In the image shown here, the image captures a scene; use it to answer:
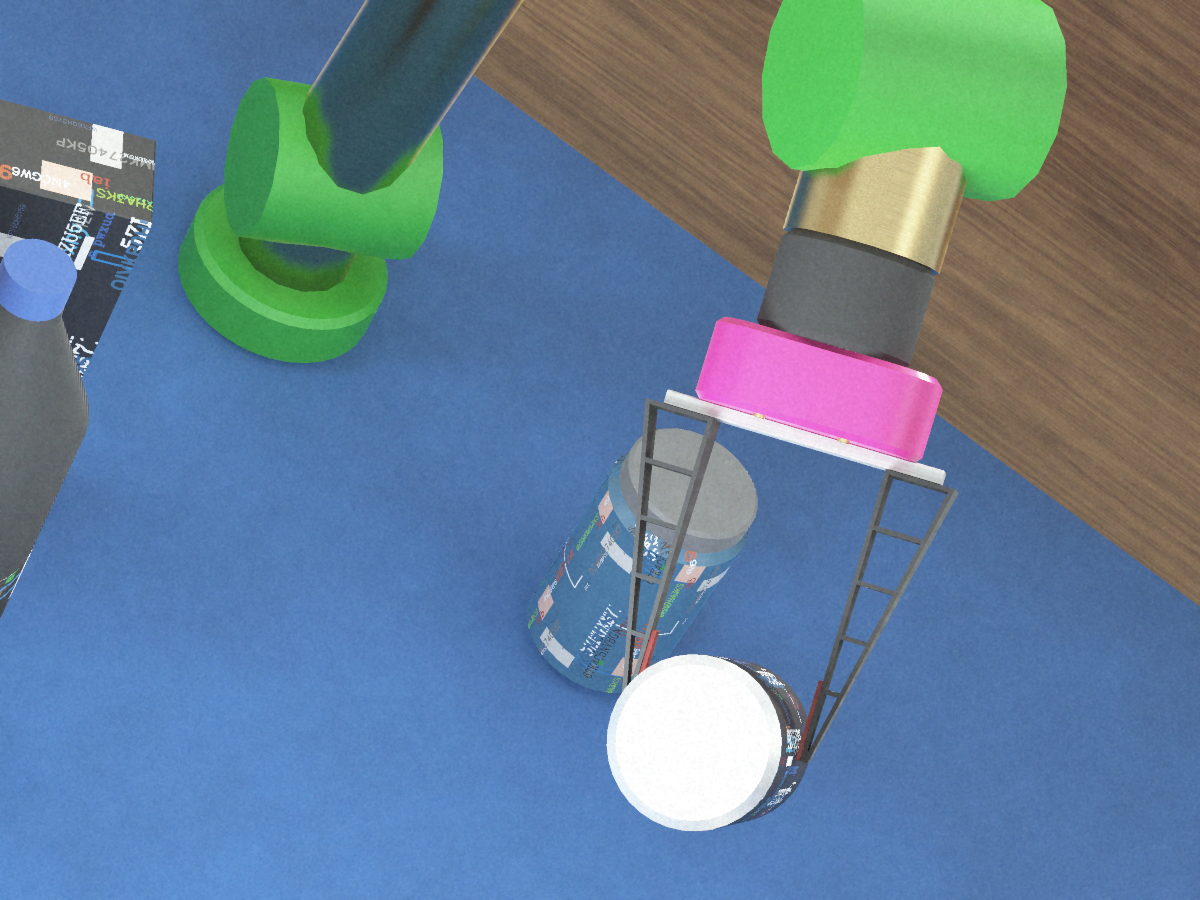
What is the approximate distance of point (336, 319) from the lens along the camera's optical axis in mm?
1887

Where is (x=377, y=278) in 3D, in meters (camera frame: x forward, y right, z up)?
(1.919, -0.119, 0.092)

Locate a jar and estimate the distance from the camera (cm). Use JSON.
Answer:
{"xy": [601, 559], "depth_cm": 177.8}

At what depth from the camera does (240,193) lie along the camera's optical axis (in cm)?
185.9

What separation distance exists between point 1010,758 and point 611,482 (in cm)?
30.3

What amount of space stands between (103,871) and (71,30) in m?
0.561

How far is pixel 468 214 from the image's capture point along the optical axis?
80.15 inches

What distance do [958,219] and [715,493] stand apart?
1.472ft

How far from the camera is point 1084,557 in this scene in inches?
81.00

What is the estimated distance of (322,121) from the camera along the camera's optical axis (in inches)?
71.12

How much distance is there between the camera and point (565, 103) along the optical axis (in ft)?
7.389

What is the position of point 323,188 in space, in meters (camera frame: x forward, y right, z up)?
(1.826, -0.140, 0.133)

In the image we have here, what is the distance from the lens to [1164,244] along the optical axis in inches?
82.69

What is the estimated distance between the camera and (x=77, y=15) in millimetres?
2012

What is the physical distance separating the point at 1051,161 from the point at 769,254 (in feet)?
0.695

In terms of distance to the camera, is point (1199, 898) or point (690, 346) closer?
point (1199, 898)

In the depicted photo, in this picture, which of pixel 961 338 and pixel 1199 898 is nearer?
pixel 1199 898

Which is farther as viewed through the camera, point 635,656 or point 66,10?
point 66,10
